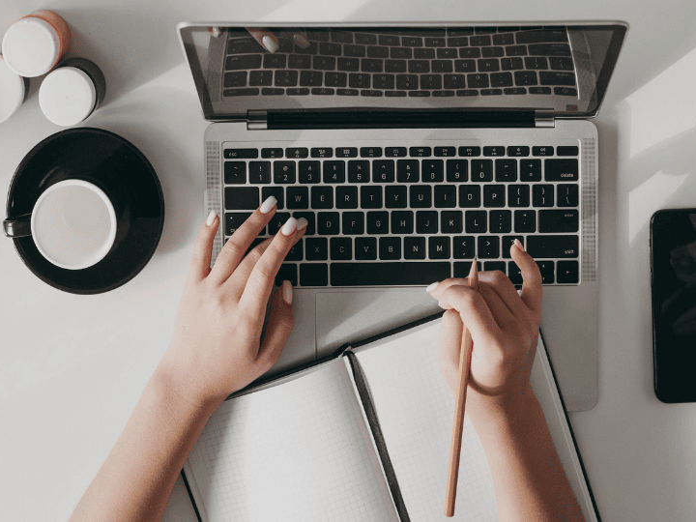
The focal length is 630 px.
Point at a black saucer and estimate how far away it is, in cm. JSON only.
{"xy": [117, 186], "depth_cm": 47.7}
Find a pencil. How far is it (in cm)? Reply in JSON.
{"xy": [460, 408], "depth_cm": 42.0}
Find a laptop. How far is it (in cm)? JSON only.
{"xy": [414, 169], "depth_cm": 48.3}
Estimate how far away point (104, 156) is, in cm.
47.8
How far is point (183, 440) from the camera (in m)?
0.47
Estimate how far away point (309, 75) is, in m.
0.45
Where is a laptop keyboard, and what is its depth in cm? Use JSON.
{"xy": [411, 208], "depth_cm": 48.4}
